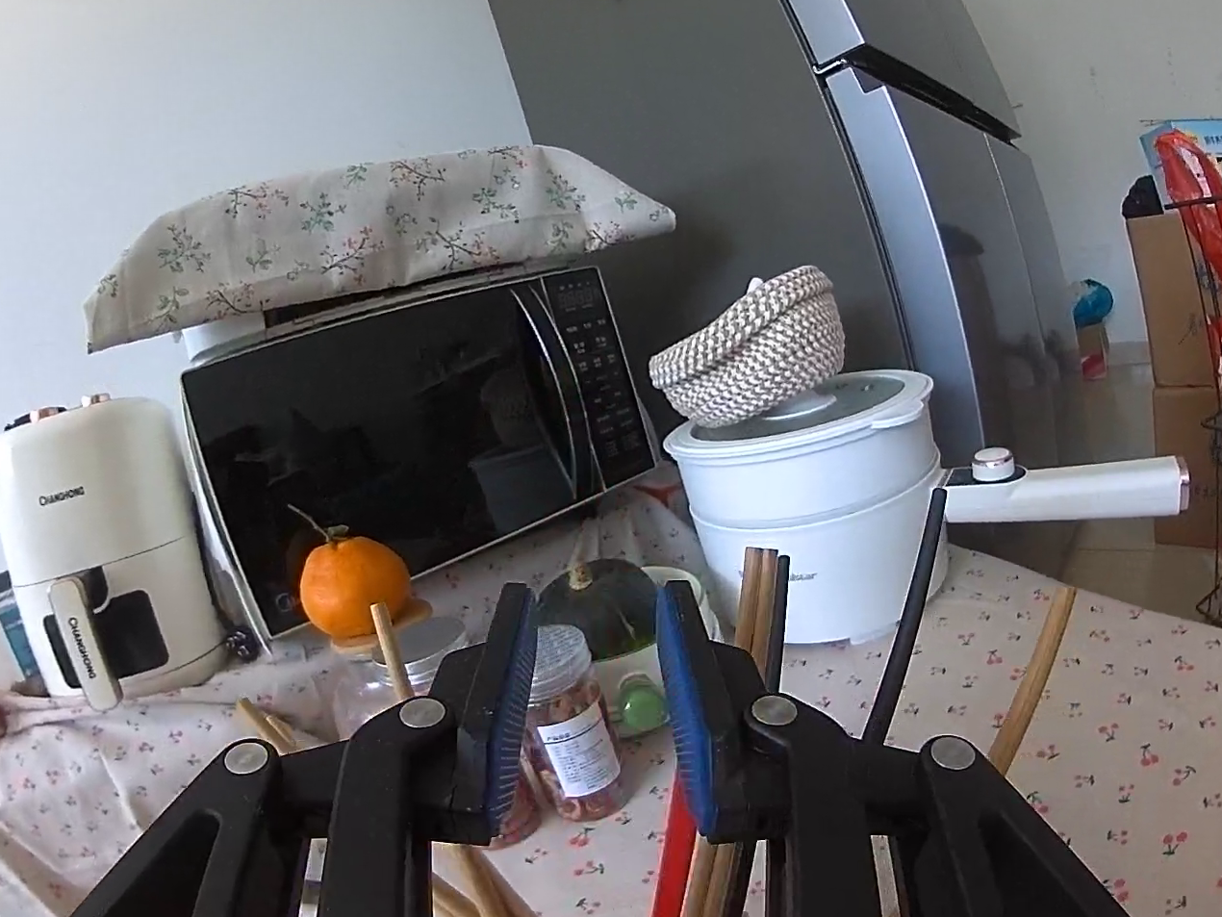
Hey, can you tell me if the microwave located at [423, 427] is wider than 200mm?
=> Yep
the spot where the white pot located at [818, 504] is: what camera-relative move (left/right, up/down, forward/back) gets the microwave located at [423, 427] there?
=> 312mm right, 58mm down, 137mm back
